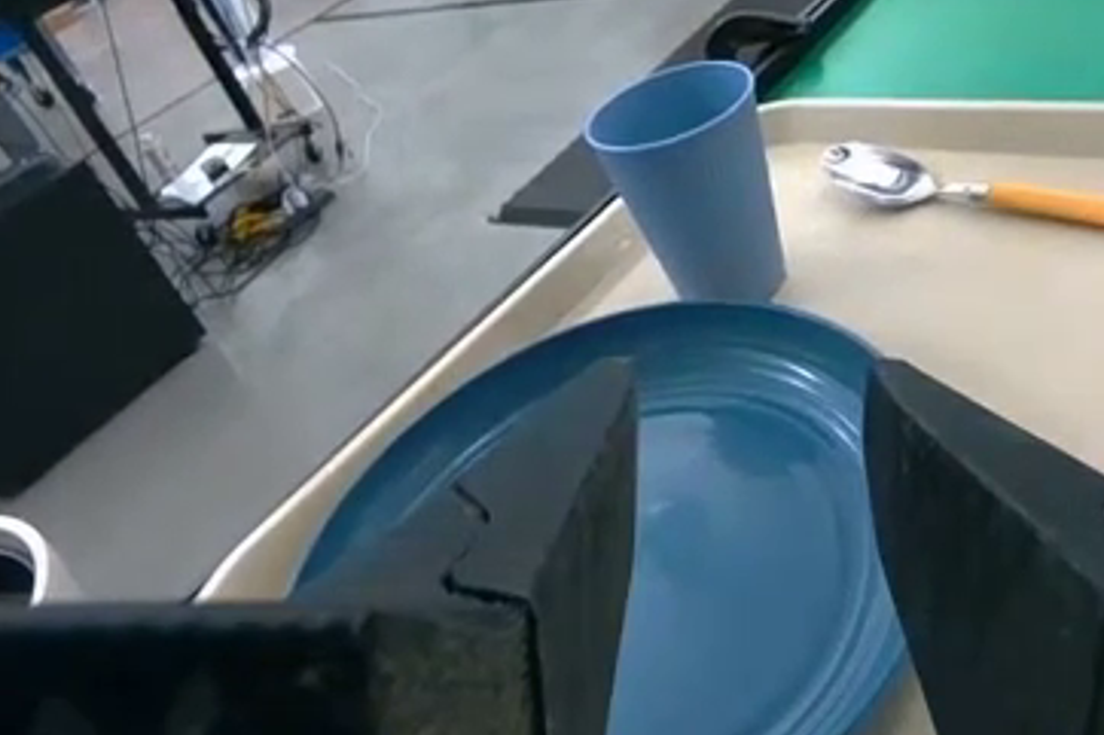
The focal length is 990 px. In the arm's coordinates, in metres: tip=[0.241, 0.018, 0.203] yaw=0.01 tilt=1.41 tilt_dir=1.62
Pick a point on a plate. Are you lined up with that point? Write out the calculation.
Plate: at (684, 468)
Spot straight below the gripper: below the picture
Gap right in the picture ~ -0.056 m
Gap up in the picture ~ 0.221 m
Picture right, in the arm's axes = (cos(yaw), sin(yaw)) = (cos(0.01), sin(0.01)) = (1.000, 0.010)
Picture up, in the arm's axes = (-sin(yaw), cos(yaw)) = (-0.010, 1.000)
Move = gap right * picture right + gap up * picture up = -0.056 * (1.000, 0.010) + 0.221 * (-0.010, 1.000) = (-0.058, 0.220) m
Target = tip + move = (0.241, 0.018) + (-0.058, 0.220) = (0.183, 0.238) m
Distance to move = sqrt((-0.058)**2 + 0.220**2) = 0.228 m
Lined up (within 0.02 m)? 0.228 >= 0.02, so no
